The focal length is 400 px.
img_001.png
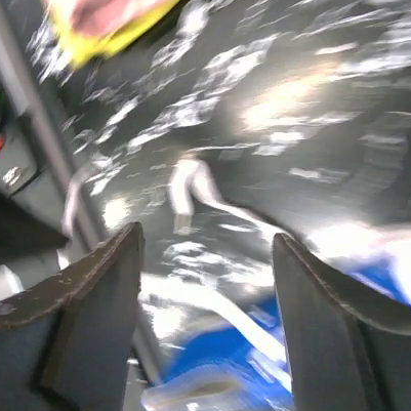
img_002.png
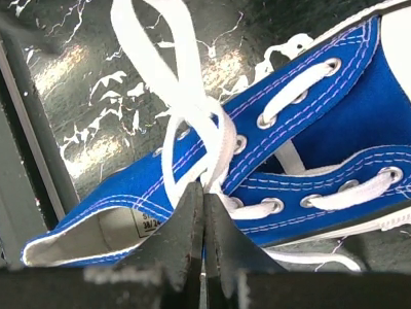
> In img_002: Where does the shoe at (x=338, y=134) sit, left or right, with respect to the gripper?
Right.
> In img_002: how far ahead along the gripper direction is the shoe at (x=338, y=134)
2.9 cm.
